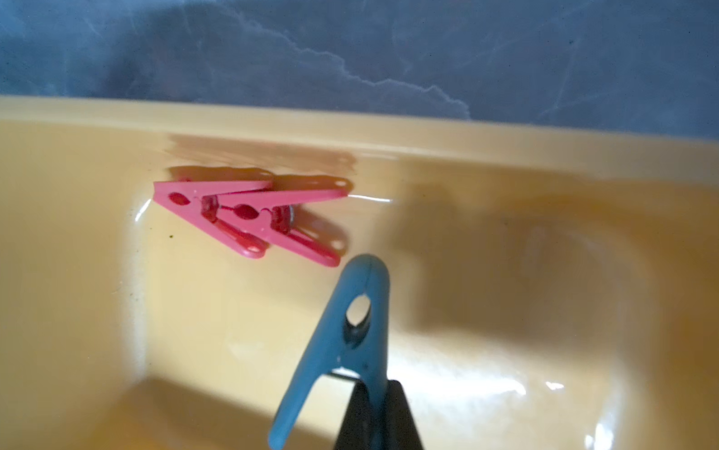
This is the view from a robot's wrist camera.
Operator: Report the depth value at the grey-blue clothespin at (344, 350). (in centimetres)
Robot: about 9.4 cm
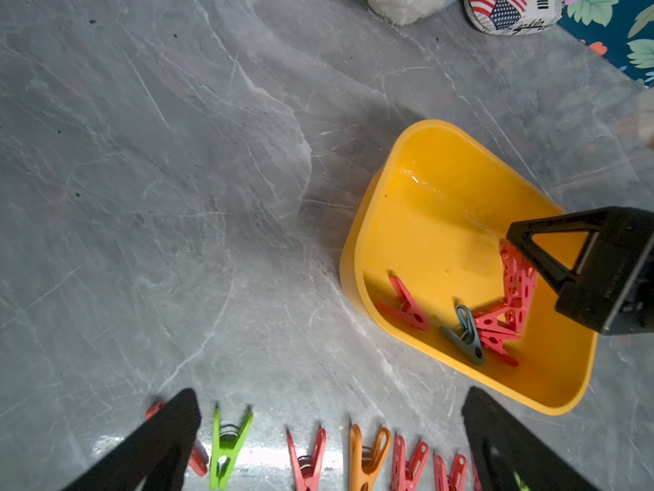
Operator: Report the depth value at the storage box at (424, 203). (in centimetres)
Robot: about 27.5 cm
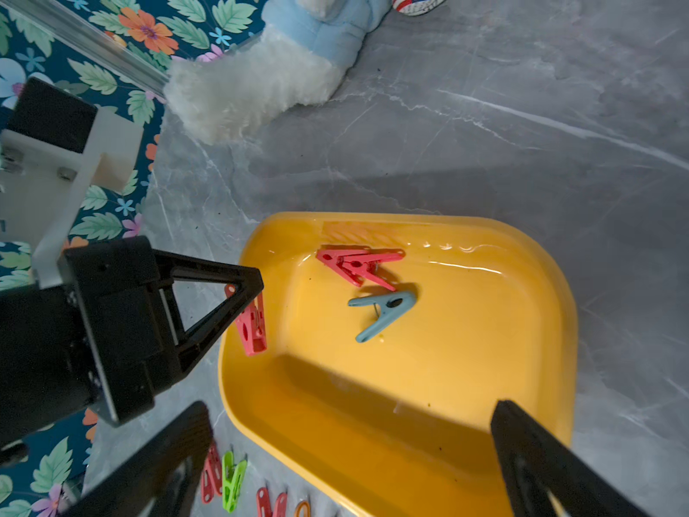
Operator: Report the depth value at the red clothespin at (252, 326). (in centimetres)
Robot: about 22.7 cm
